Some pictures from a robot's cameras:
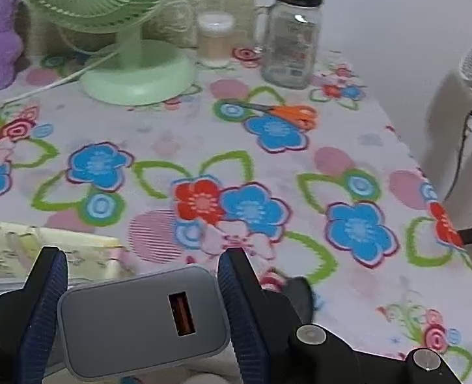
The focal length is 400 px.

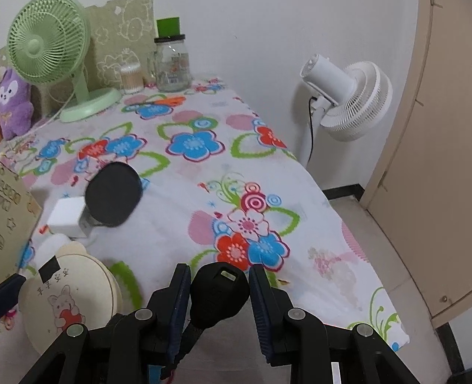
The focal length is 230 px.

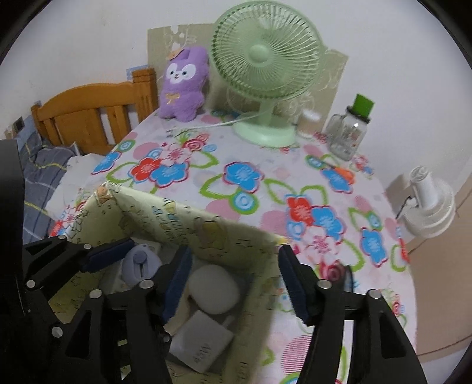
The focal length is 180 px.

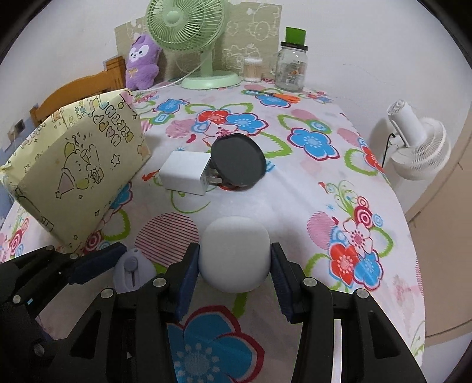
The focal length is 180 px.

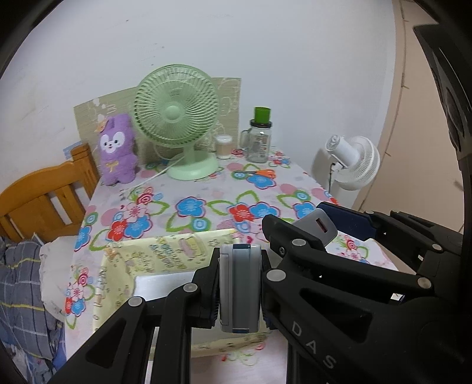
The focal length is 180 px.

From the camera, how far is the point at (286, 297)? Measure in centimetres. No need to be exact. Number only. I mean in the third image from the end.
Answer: 20
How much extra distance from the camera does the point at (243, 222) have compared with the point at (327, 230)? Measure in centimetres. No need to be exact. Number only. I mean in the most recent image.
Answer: 28
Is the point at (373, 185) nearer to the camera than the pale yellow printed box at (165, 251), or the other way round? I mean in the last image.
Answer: pale yellow printed box at (165, 251)
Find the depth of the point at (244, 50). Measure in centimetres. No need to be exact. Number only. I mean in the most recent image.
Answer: 46
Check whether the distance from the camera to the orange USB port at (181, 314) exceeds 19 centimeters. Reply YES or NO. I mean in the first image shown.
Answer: NO
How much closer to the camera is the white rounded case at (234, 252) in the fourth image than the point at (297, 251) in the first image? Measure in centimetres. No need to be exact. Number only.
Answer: 27
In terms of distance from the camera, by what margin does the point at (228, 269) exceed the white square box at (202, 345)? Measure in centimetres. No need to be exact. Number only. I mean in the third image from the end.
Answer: 7
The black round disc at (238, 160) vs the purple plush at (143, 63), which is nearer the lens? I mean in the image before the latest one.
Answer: black round disc
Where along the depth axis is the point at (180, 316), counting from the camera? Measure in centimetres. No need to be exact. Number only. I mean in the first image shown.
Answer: 11
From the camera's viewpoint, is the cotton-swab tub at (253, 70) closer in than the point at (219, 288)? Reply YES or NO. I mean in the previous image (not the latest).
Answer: NO
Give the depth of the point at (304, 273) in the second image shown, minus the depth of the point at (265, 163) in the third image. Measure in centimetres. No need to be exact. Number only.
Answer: -19
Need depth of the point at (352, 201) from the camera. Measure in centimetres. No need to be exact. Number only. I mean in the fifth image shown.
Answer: 133
